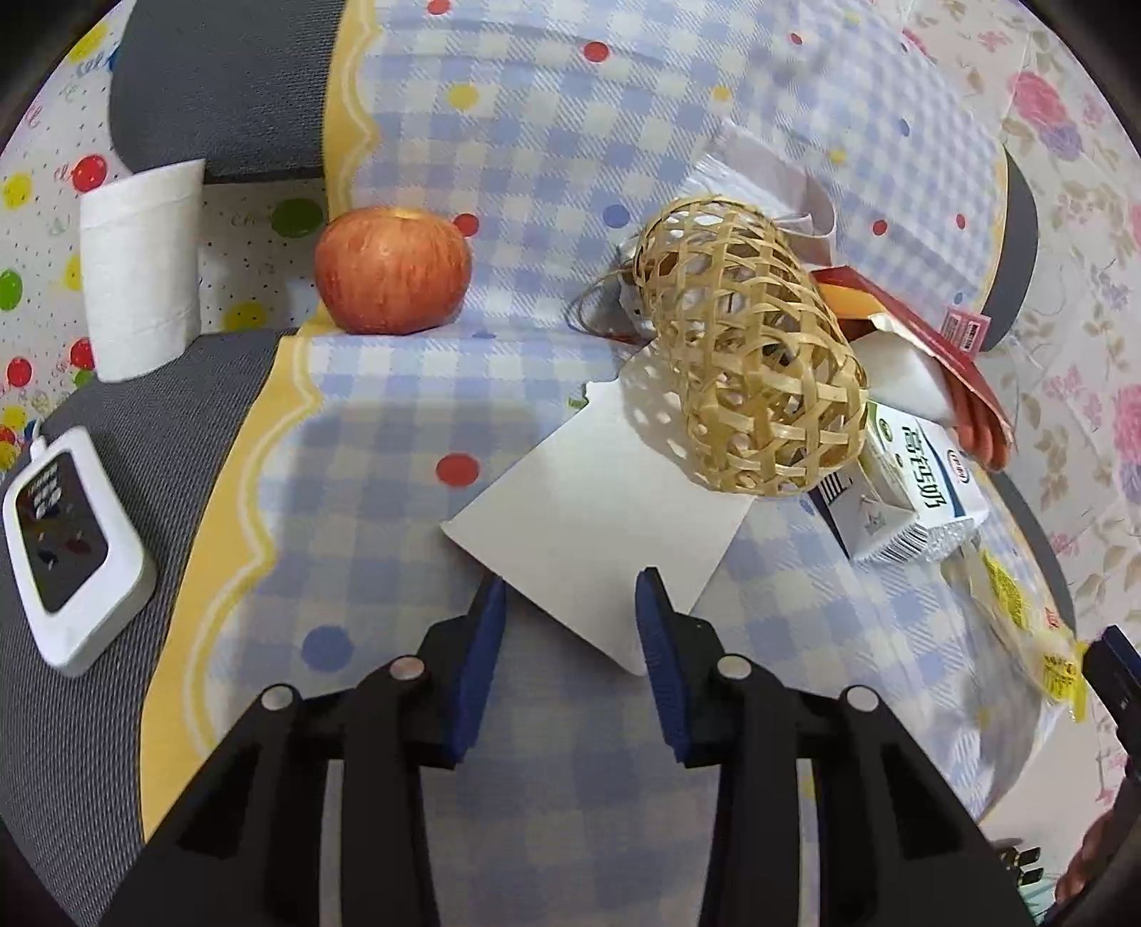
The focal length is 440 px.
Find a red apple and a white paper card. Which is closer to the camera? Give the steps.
Red apple: pixel (393, 271), depth ≈ 16.8 cm
White paper card: pixel (599, 513), depth ≈ 14.1 cm
Compare the depths: 14.1 < 16.8
Closer to the camera: white paper card
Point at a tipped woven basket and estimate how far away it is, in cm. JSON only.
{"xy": [756, 363], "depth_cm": 12.2}
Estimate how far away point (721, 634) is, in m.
0.125
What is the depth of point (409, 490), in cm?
14.2
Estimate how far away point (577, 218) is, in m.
0.215
